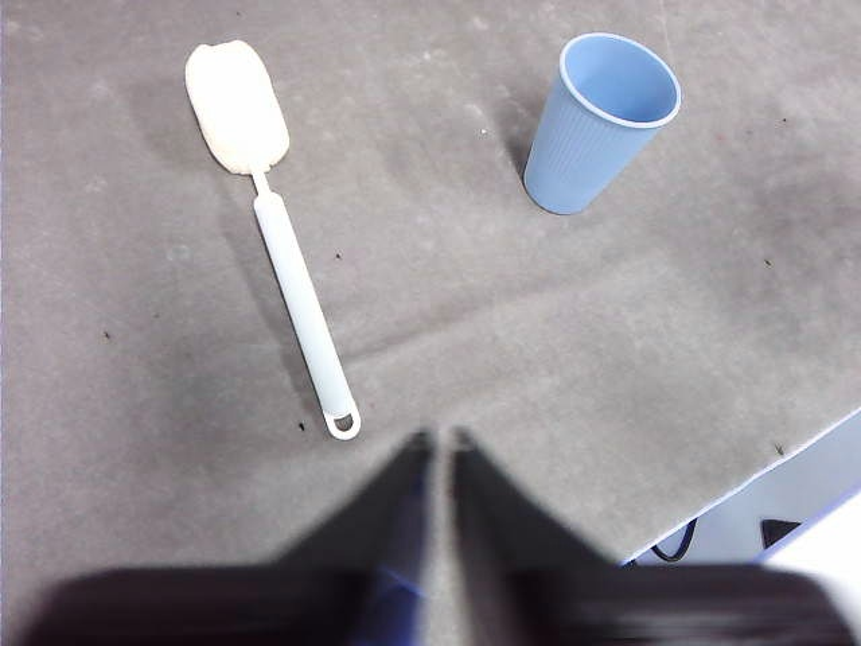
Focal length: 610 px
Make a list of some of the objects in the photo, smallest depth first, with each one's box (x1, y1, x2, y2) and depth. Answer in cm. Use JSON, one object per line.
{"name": "white sponge brush", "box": [186, 40, 289, 175], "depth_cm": 39.2}
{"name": "blue plastic cup", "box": [523, 34, 681, 214], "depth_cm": 43.1}

